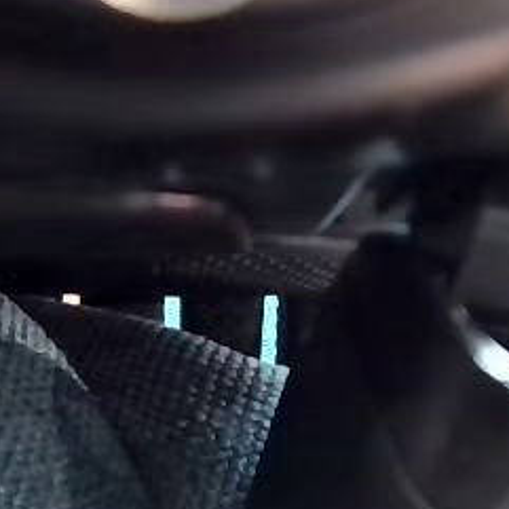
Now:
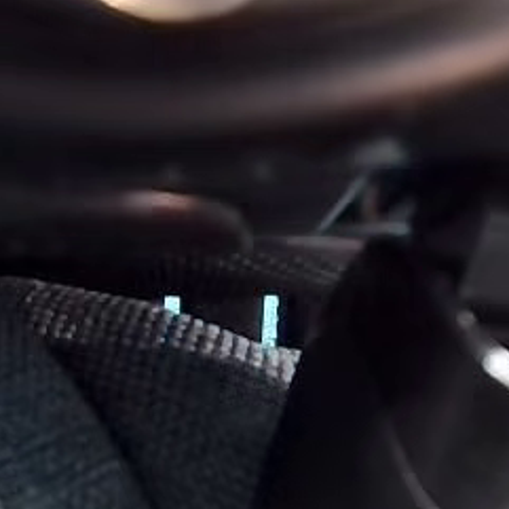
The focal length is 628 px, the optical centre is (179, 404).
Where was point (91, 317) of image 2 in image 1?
moved
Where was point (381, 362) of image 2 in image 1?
on the gripper
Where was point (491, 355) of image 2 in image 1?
on the gripper
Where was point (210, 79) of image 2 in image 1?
on the gripper
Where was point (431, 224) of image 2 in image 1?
on the gripper
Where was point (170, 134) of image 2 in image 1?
on the gripper
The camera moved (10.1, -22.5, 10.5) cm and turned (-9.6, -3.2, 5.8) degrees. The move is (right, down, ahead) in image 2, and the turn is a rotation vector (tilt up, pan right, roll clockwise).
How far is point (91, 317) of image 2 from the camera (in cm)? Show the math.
Match in image 1: it moved, so can't triangulate
Depth ≈ 7.2 cm
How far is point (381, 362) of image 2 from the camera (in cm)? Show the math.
Match in image 1: it moves with the camera, so can't triangulate
Depth ≈ 5.7 cm
